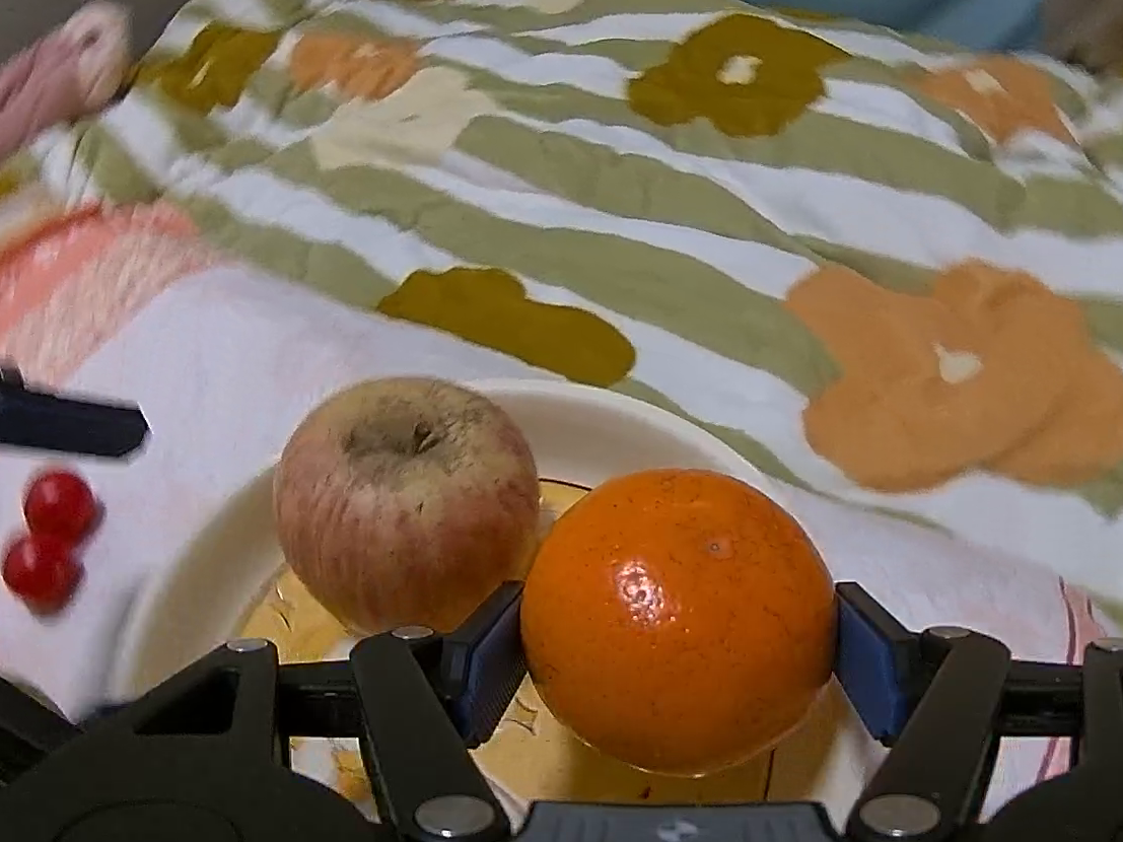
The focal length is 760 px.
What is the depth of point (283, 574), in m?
0.212
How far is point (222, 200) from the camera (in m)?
0.795
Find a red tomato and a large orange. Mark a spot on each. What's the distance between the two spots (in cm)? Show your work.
Red tomato: at (41, 564), depth ≈ 20.0 cm
Large orange: at (677, 601), depth ≈ 11.3 cm
Offset across the image ≈ 23.1 cm
Depth offset = 20.0 − 11.3 = 8.7 cm
Total distance = √(offset across the image² + depth offset²) = √(23.1² + 8.7²) = 24.7 cm
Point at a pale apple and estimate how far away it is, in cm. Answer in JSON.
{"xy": [407, 486], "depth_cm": 16.2}
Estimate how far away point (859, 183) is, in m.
0.638
